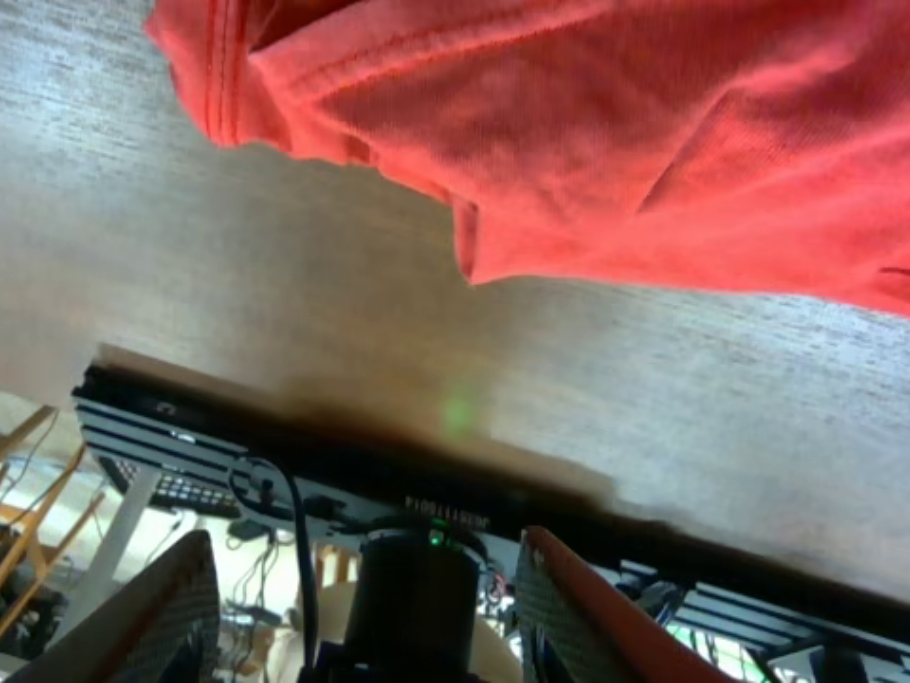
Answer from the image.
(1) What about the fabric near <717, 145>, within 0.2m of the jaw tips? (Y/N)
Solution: Y
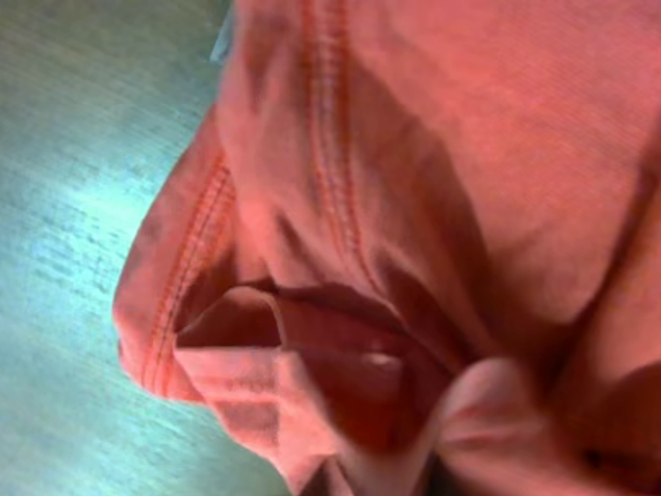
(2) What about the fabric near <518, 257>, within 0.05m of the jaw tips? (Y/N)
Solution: N
